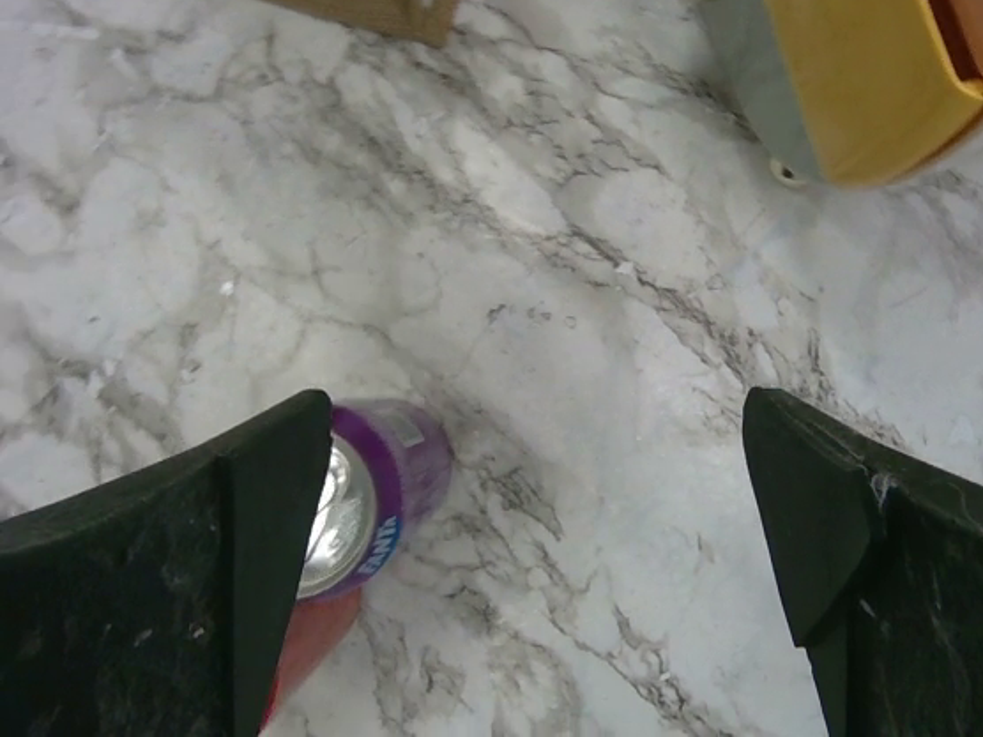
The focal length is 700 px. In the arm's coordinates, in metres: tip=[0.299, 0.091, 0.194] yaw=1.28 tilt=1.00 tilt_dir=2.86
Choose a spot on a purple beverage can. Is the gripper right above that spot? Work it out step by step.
Purple beverage can: pixel (391, 453)
Where the gripper would land: (550, 401)
Offset right in the picture ≈ -0.051 m
Offset up in the picture ≈ -0.017 m
Picture right, in the arm's axes = (cos(yaw), sin(yaw)) = (cos(1.28), sin(1.28)) = (0.287, 0.958)
Picture up, in the arm's axes = (-sin(yaw), cos(yaw)) = (-0.958, 0.287)
Move = offset right · picture right + offset up · picture up = -0.051 · (0.287, 0.958) + (-0.017) · (-0.958, 0.287) = (0.002, -0.054) m
Target = tip + move = (0.299, 0.091) + (0.002, -0.054) = (0.301, 0.037) m
Distance to move = √(0.002² + (-0.054)²) = 0.054 m
Lined up (within 0.02 m)? 0.054 ≥ 0.02, so no
